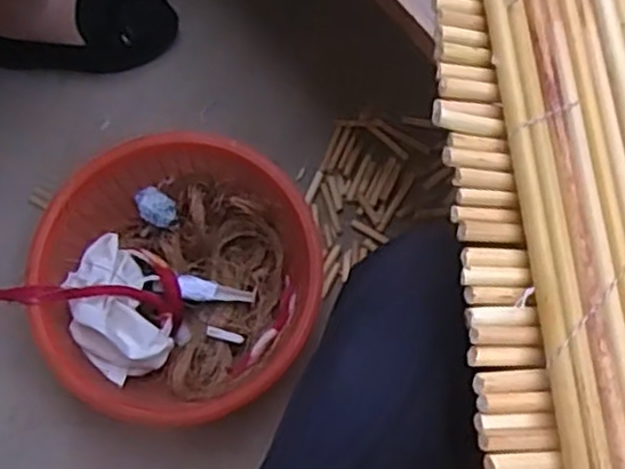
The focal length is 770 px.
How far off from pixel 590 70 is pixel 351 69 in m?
0.489

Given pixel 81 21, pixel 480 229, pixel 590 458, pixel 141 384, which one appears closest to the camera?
pixel 590 458

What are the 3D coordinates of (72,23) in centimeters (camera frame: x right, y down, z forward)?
(-26.1, -22.9, 83.6)

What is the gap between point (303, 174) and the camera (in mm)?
821

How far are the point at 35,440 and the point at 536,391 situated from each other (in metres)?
0.614

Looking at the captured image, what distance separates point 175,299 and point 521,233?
0.475 m

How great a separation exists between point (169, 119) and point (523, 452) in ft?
2.127

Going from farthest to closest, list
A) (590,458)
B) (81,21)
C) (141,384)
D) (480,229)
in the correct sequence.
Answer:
(81,21)
(141,384)
(480,229)
(590,458)

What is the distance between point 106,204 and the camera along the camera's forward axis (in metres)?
0.760

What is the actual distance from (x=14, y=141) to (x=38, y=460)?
340 millimetres

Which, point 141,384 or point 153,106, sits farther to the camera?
point 153,106

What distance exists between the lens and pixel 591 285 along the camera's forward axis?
0.310 meters

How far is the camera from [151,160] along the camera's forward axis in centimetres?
76.9

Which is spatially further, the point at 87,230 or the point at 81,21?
the point at 81,21

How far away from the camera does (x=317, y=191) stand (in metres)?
0.812

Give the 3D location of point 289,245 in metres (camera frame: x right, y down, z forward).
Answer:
(-0.022, 0.010, 0.745)

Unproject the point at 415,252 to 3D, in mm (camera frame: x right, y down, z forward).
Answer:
(48, 8, 361)

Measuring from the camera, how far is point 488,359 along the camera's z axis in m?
0.302

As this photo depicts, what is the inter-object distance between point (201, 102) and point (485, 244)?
59.8cm

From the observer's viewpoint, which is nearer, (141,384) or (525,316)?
(525,316)

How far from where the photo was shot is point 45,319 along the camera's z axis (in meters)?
0.710

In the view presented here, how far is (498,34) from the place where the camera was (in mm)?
339

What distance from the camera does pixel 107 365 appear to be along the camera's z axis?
2.362 feet
